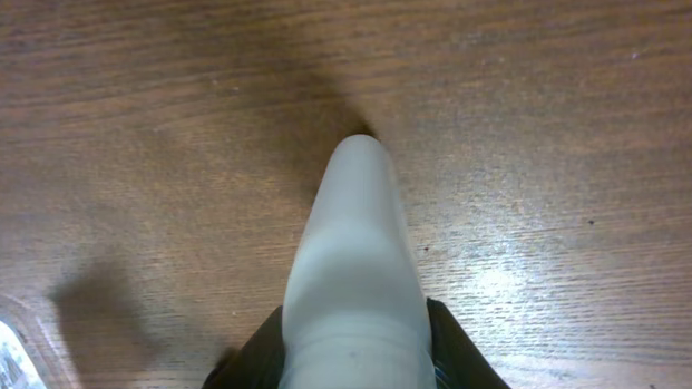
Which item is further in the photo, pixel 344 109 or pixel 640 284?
pixel 640 284

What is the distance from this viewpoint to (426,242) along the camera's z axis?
0.576 feet

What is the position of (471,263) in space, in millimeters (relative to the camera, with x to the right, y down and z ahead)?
(62, 34, 179)

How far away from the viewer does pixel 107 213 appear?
17.1 centimetres

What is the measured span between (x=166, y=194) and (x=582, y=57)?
0.189 metres

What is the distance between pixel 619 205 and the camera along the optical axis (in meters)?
0.168

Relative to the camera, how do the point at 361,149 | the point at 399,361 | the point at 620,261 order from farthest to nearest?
the point at 620,261 → the point at 361,149 → the point at 399,361

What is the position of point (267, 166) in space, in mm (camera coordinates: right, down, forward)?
(-35, -13, 163)

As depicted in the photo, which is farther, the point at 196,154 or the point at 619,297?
the point at 619,297

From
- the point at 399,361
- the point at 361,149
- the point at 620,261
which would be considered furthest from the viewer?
the point at 620,261

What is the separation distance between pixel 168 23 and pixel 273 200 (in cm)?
8.4

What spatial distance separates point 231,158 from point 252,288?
2.70 inches

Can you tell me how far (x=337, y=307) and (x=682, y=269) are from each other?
198 mm

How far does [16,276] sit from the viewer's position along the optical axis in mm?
184

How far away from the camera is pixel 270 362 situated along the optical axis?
69 mm

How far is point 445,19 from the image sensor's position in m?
0.141

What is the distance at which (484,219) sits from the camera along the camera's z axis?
171 mm

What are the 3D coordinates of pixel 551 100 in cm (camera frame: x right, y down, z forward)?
(8.6, -3.9, 15.2)

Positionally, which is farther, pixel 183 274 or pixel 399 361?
pixel 183 274

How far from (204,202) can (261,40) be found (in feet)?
0.253

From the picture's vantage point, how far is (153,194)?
0.168 metres

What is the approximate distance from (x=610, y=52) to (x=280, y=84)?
0.134 meters

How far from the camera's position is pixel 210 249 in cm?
17.8
